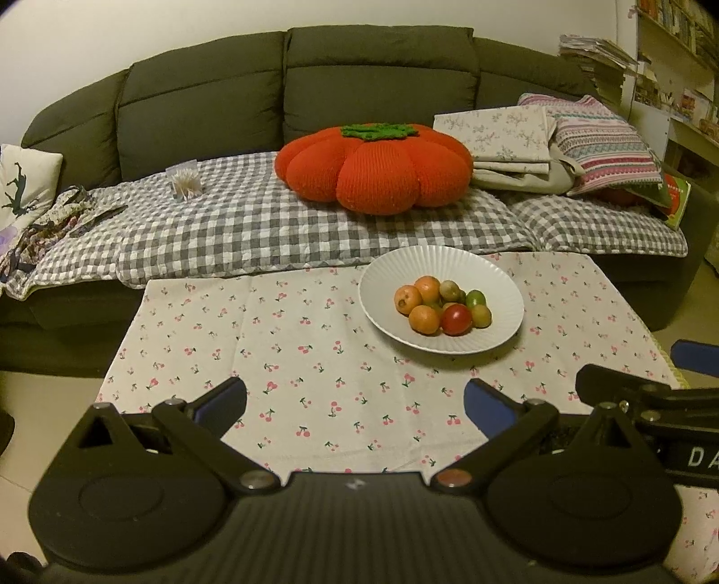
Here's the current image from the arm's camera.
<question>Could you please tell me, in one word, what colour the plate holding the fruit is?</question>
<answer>White</answer>
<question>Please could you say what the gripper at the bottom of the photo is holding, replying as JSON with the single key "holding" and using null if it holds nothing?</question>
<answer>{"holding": null}</answer>
<question>Can you tell me which is farther away, the sofa at pixel <202, 90> or the cherry-print cloth at pixel <270, 342>?</question>
<answer>The sofa.</answer>
<question>how far away is the surface at <283, 360> from the camera in this shot</question>
<answer>379mm.</answer>
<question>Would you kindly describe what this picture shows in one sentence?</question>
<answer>A robot gripper faces a table covered with a cherry-print cloth and holding a plate of round, fruit-like items, with a dark green sofa behind it that has a checked cover and a large orange pumpkin-shaped cushion.</answer>
<question>So how far away from us is the surface at <315, 330> in this picture?</question>
<answer>410mm.</answer>
